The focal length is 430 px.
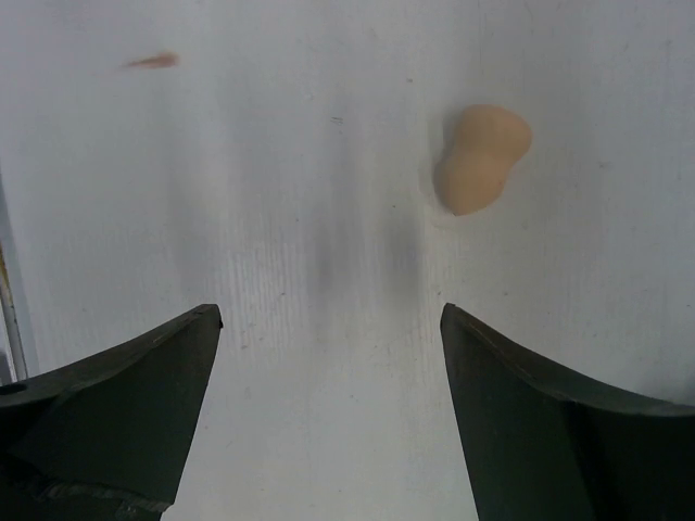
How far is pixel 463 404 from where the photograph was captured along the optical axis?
0.124 m

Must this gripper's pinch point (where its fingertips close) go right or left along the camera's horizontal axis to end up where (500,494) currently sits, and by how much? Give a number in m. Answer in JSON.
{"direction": "right", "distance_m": 0.041}

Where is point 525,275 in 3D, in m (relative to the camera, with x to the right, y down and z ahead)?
(0.102, 0.005, 0.245)

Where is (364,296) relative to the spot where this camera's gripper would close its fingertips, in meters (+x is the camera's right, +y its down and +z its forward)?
(0.016, 0.001, 0.102)

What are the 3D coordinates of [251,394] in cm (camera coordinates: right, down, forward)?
(-6.0, 7.9, 26.3)

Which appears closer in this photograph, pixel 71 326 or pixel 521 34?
pixel 521 34

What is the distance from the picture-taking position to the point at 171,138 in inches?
9.54

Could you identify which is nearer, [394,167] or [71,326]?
[394,167]

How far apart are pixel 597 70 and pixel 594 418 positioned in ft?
0.768

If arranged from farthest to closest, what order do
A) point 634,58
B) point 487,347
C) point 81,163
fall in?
point 81,163
point 634,58
point 487,347

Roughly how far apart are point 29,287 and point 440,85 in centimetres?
27.2

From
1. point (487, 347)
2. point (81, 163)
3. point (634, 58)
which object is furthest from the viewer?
point (81, 163)

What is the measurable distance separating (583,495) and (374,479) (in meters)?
0.227

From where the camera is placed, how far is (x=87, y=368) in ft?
0.288

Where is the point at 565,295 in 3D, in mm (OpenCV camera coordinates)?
(126, 17, 246)

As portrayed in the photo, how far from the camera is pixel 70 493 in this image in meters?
0.072

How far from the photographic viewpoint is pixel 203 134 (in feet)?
0.791

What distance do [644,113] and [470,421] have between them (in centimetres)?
21.3

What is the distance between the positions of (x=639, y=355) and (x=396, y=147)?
18.9cm

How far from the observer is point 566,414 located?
0.067 meters

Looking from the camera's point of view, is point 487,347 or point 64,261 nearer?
point 487,347

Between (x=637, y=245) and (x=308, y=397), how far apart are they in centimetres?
21.2

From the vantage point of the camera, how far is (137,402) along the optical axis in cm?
9.2

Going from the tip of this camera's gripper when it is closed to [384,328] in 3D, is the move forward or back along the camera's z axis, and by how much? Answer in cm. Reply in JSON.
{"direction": "forward", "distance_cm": 10.4}

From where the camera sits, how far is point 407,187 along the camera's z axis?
241mm

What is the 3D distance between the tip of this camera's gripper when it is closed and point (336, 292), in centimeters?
10.2

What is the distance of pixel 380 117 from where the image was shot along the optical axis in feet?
0.774
